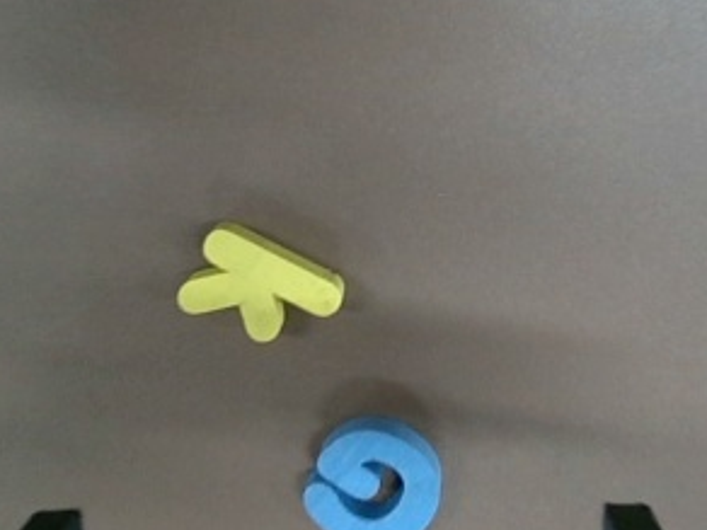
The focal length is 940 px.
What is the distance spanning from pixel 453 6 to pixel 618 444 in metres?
0.111

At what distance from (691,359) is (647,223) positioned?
0.035 meters

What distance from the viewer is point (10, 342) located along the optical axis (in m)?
0.231

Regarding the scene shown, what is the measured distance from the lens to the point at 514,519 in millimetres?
234

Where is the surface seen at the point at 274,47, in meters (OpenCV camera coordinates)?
(-0.017, -0.048, 0.203)

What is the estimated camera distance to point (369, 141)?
20.8 cm

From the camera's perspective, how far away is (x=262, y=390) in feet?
0.752

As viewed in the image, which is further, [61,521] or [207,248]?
[207,248]

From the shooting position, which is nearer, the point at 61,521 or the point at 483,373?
the point at 61,521

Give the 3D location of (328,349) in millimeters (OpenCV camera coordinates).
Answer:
(-6, 20, 225)

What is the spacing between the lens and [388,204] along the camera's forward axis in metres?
0.212

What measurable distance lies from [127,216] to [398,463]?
85mm

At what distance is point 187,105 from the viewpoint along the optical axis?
0.685 ft

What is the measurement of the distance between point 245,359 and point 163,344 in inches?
0.78

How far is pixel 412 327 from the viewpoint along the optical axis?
0.725 ft

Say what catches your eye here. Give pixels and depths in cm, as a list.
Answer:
- blue letter (371,485): 22.7 cm

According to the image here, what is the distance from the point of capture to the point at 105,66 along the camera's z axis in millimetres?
208

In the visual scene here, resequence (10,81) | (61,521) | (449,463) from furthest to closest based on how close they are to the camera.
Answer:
(449,463)
(10,81)
(61,521)
